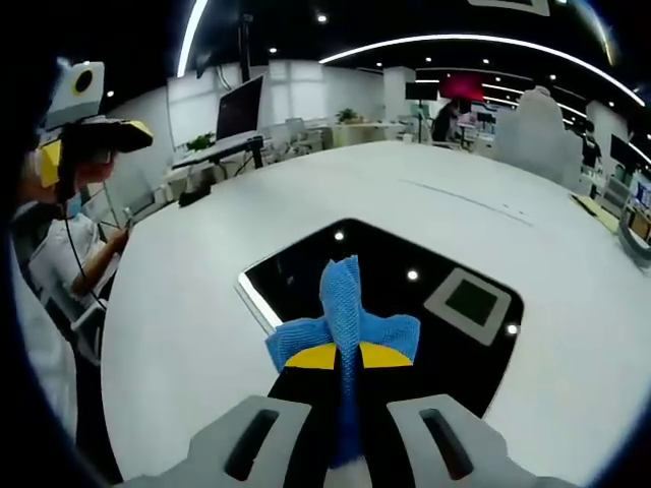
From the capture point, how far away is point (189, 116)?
293.9 centimetres

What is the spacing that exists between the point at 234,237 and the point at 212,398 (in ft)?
0.719

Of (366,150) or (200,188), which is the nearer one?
(200,188)

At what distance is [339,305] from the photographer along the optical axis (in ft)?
0.397

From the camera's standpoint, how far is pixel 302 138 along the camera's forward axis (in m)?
3.849

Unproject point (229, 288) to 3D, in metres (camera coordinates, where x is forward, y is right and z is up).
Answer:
(0.190, -0.107, -0.038)

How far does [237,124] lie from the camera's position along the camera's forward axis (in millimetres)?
671

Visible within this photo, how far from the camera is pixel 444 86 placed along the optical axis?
6.508 ft

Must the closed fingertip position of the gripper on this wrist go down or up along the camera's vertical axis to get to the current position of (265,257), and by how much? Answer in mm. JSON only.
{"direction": "up", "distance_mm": 46}

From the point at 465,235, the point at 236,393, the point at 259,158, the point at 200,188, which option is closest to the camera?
the point at 236,393

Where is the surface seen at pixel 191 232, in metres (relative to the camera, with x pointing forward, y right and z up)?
(0.308, -0.254, 0.029)

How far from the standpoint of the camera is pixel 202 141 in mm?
2017

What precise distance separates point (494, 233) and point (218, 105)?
5.053m

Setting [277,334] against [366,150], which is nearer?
[277,334]

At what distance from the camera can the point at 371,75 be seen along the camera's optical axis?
187.26 inches

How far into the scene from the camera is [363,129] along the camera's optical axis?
3548 millimetres

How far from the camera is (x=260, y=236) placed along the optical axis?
26.8 centimetres

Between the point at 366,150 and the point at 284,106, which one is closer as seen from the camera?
the point at 366,150

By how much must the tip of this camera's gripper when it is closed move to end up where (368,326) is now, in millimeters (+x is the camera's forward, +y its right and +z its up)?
(-7, 7, 9)

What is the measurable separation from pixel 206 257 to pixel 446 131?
228.5 cm

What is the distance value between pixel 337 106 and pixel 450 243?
5.755 m

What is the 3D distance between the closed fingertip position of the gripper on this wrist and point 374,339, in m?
0.016

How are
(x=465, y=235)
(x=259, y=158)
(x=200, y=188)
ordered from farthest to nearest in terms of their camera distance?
1. (x=259, y=158)
2. (x=200, y=188)
3. (x=465, y=235)

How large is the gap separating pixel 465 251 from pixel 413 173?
1.021 feet

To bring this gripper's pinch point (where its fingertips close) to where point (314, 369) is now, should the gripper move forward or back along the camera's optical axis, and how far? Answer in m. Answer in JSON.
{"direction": "back", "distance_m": 0.049}

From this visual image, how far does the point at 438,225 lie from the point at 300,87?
5.397 m

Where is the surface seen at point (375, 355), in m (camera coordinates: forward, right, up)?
(0.089, 0.017, -0.049)
